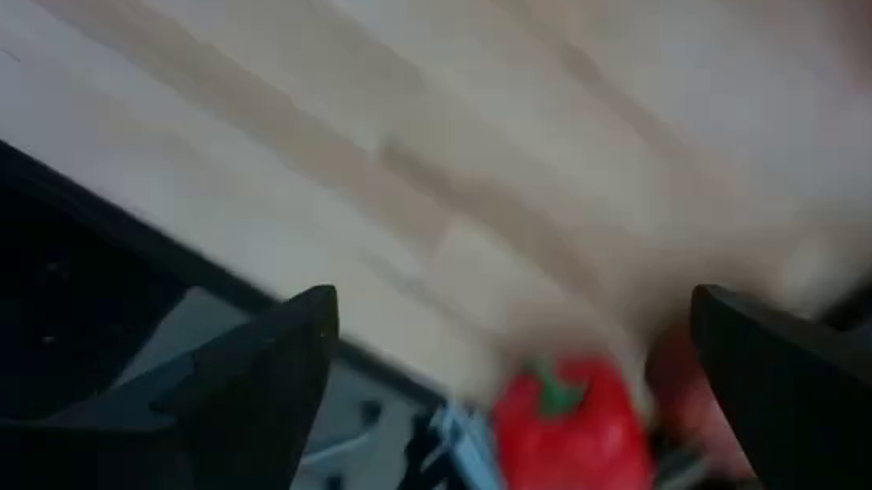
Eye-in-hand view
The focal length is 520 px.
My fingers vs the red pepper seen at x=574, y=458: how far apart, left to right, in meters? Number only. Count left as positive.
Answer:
-0.031
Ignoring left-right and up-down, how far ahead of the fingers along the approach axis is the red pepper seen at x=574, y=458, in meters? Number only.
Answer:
0.081
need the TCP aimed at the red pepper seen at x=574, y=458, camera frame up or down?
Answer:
down
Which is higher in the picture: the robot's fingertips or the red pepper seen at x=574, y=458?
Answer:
the robot's fingertips
